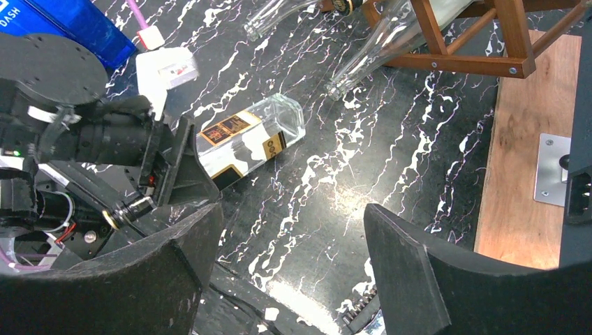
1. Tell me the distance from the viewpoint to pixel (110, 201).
It's 19.8in away.
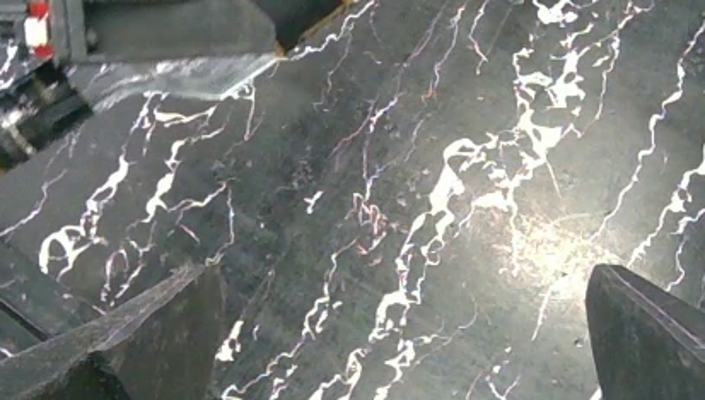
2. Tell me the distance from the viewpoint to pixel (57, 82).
It's 11.6in away.
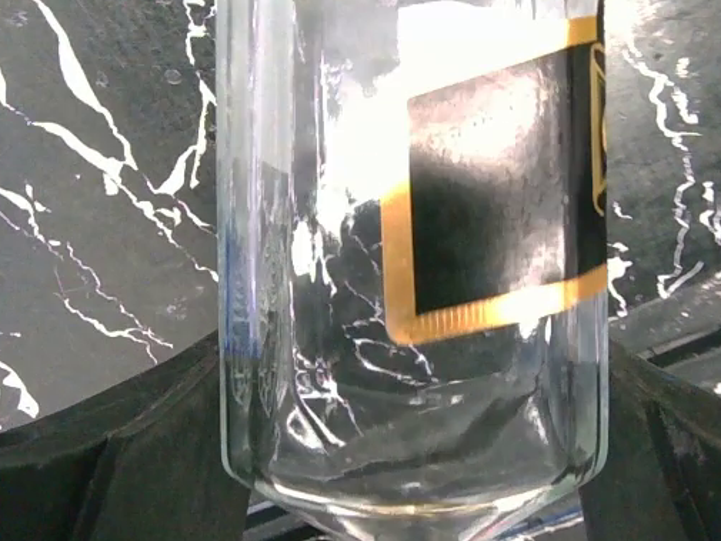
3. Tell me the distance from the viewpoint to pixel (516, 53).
It's 3.4in away.
